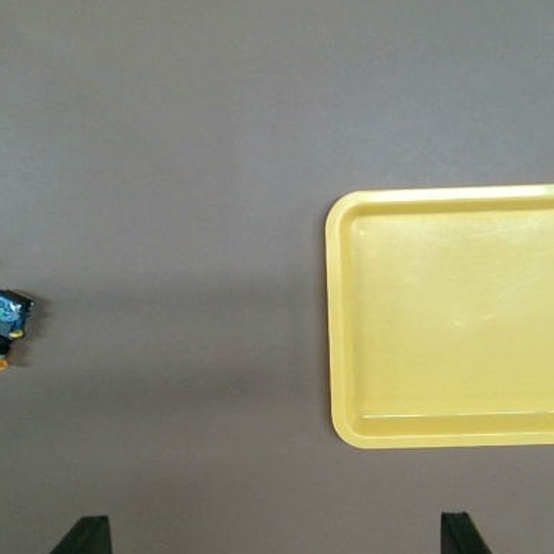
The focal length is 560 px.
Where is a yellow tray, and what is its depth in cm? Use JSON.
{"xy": [495, 311], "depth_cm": 58.3}
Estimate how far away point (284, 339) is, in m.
0.595
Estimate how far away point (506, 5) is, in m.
0.526
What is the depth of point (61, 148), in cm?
56.6
